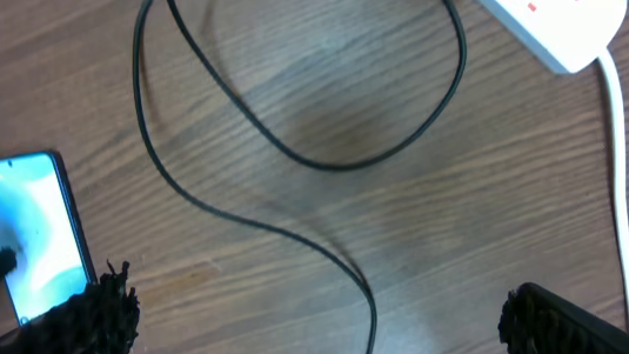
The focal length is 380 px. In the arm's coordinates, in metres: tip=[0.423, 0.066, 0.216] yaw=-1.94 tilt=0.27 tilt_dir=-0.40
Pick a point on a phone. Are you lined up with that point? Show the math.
Phone: pixel (22, 188)
Going straight down, the gripper lands at: (327, 160)
Gap right in the picture ≈ -0.254 m
Gap up in the picture ≈ -0.026 m
Picture right, in the arm's axes = (cos(yaw), sin(yaw)) = (cos(-1.94), sin(-1.94)) = (-0.361, -0.933)
Picture up, in the arm's axes = (-sin(yaw), cos(yaw)) = (0.933, -0.361)
Move = gap right × picture right + gap up × picture up = -0.254 × (-0.361, -0.933) + (-0.026) × (0.933, -0.361) = (0.067, 0.246) m
New position = tip + move = (0.423, 0.066) + (0.067, 0.246) = (0.490, 0.312) m
Distance to move = √(0.067² + 0.246²) = 0.255 m
Lined up (within 0.02 m)? 0.255 ≥ 0.02, so no
